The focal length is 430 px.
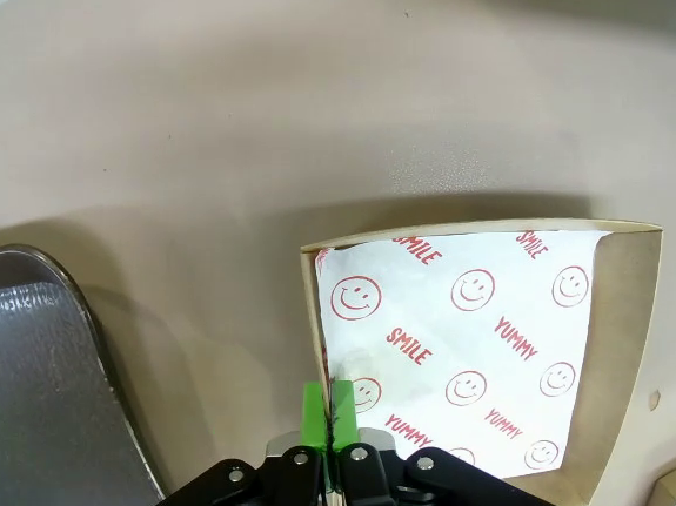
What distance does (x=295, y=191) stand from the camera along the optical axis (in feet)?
0.471

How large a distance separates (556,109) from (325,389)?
0.132 m

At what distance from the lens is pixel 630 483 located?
200 millimetres

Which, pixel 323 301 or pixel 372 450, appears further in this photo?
pixel 323 301

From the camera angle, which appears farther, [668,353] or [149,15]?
[668,353]

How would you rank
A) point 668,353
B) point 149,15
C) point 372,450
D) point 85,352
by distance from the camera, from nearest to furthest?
1. point 372,450
2. point 149,15
3. point 85,352
4. point 668,353

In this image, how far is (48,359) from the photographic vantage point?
0.151 m

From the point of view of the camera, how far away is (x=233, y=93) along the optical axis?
0.440 feet

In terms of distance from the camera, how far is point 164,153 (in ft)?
0.450

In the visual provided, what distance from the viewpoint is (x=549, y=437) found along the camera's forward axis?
167mm

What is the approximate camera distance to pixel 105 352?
0.153 metres

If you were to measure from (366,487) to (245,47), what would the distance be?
0.136m

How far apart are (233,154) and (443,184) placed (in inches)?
2.90

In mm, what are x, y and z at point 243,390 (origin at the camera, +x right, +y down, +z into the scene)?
(-38, 55, 161)

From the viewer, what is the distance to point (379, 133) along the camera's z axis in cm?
14.1

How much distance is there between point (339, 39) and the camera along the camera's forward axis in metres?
0.132

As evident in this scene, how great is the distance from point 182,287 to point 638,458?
27.3 cm

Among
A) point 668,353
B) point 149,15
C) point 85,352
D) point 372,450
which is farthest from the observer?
point 668,353

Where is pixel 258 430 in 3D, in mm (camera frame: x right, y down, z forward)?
(-34, 74, 166)

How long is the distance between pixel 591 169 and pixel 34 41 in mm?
228

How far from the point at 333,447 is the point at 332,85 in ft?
0.370

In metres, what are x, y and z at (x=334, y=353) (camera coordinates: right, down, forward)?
(-0.001, 0.037, 0.151)

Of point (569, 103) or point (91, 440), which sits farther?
point (91, 440)
